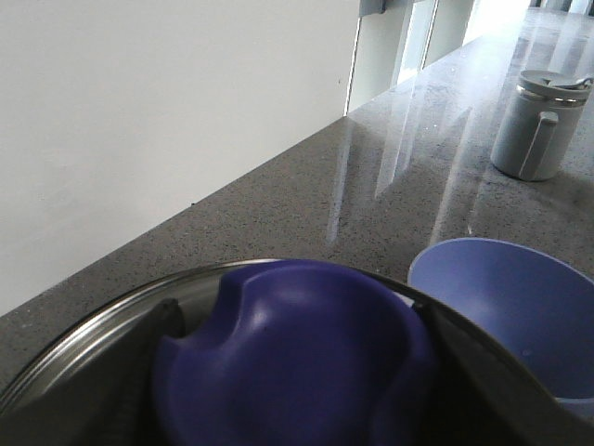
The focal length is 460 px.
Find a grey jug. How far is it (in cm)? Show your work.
Position in the image: (543, 111)
Opposite edges: (519, 177), (558, 73)
Span in the image = √((558 - 519)² + (177 - 73)²) = 111 px
True span ≈ 14.0 cm
Distance from the camera = focal length · true span / span in the image = 460 · 14.0 / 111 = 58.0 cm
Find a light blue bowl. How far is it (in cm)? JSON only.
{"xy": [526, 297], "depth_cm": 37.5}
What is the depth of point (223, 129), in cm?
49.5
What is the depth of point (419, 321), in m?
0.099
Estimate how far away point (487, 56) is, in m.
1.151
